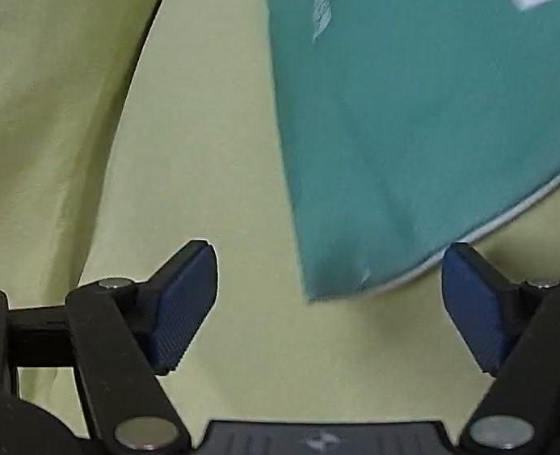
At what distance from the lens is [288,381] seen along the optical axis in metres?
0.237

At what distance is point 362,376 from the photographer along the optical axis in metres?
0.203

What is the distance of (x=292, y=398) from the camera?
0.235 meters

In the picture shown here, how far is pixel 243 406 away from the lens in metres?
0.264

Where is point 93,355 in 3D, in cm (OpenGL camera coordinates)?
(-2.7, -1.9, -8.3)

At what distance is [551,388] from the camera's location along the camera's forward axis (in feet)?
0.230

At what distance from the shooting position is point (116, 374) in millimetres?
79

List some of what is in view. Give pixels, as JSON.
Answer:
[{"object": "yellow-green sofa cover", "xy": [181, 153]}]

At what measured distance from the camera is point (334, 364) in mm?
215

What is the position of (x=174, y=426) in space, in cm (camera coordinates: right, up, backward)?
(-1.3, -2.4, -6.8)

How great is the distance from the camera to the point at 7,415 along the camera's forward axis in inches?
2.60
